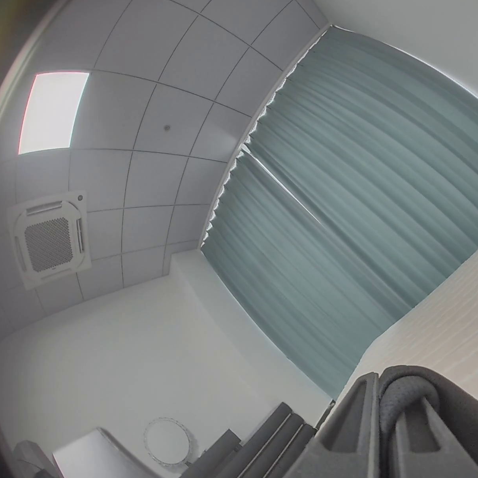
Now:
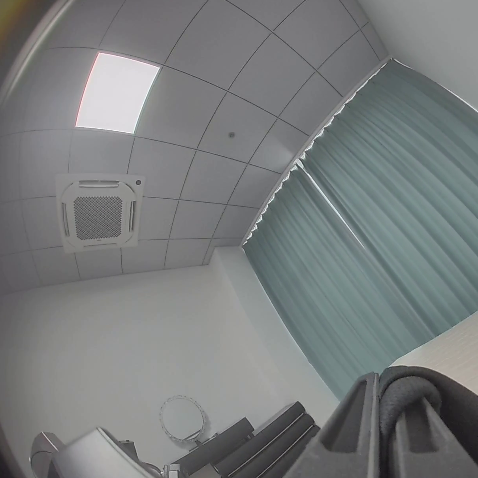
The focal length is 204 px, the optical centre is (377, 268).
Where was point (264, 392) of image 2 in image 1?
[247, 398]
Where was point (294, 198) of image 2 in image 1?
[244, 186]
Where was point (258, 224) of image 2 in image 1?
[213, 221]
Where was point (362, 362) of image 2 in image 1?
[342, 348]
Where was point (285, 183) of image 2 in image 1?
[232, 172]
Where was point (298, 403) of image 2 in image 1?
[283, 404]
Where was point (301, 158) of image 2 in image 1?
[246, 142]
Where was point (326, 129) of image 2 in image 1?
[269, 107]
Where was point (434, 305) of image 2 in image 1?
[406, 275]
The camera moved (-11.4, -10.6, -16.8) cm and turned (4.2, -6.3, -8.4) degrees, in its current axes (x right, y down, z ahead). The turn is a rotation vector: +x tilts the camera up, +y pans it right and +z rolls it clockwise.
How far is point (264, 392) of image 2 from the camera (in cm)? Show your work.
Same point in image 1: (247, 398)
Lens distortion: too large to triangulate
Estimated depth ≈ 211.7 cm
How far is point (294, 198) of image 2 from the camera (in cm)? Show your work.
Same point in image 1: (244, 186)
Lens distortion: too large to triangulate
Estimated depth ≈ 237.6 cm
